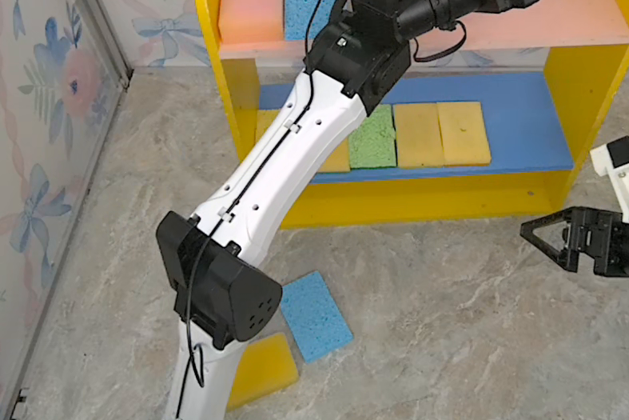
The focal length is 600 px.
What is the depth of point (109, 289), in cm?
93.3
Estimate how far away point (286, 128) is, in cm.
53.6
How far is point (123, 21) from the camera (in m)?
1.168
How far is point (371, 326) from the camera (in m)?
0.900
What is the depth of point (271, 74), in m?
1.225
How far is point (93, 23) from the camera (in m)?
1.124
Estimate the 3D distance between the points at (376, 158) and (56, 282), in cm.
58.1
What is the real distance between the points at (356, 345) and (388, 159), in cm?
27.8
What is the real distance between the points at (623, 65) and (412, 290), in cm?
45.6
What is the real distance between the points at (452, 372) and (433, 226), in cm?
24.0
